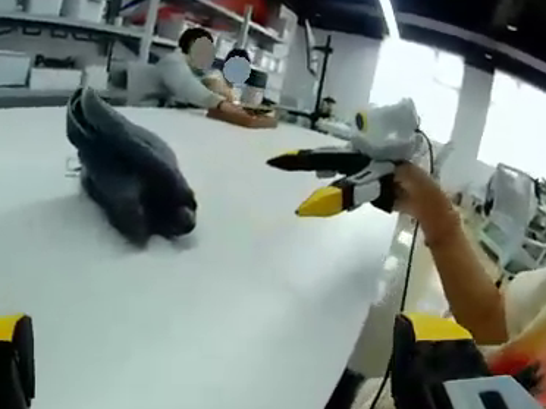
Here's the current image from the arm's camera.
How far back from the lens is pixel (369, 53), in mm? 5257
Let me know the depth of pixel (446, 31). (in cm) 432.5
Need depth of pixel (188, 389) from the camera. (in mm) 175
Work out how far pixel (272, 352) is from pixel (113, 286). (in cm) 14.7
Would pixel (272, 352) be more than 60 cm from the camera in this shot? no
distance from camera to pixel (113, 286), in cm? 24.2
